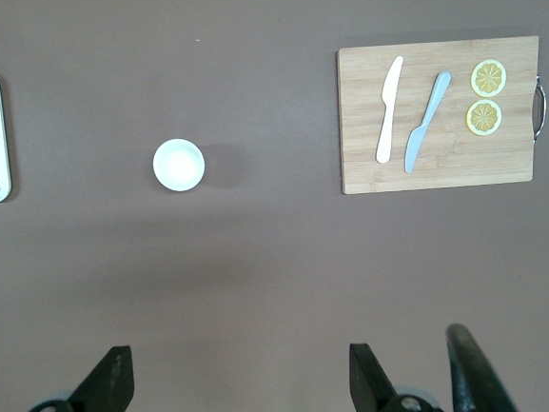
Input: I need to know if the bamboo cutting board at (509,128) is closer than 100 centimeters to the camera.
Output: Yes
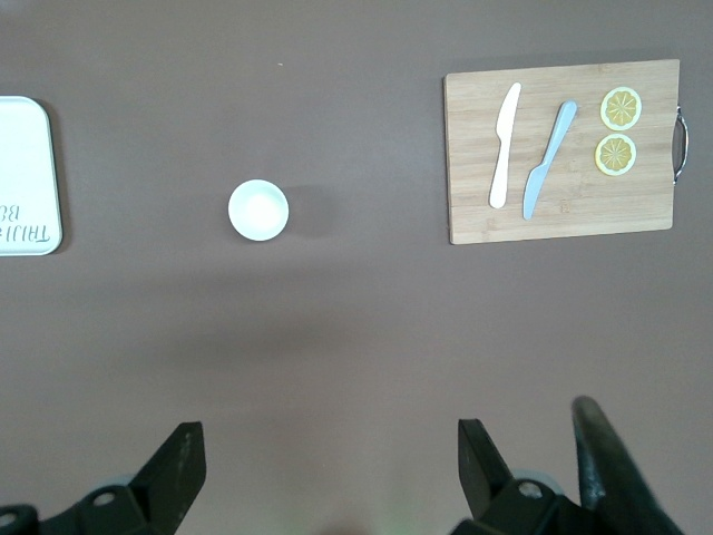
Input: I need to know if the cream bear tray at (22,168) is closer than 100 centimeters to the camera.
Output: Yes
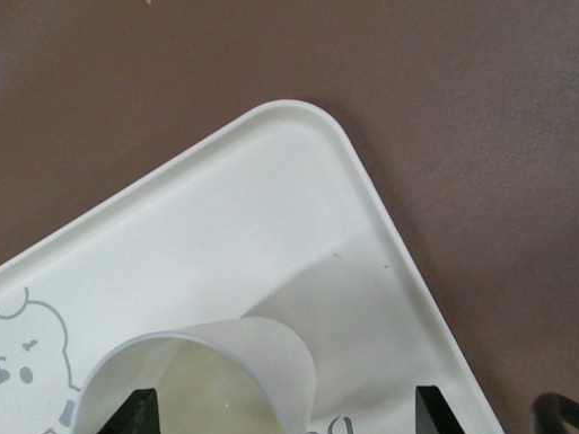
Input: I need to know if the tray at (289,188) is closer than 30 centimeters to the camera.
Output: Yes
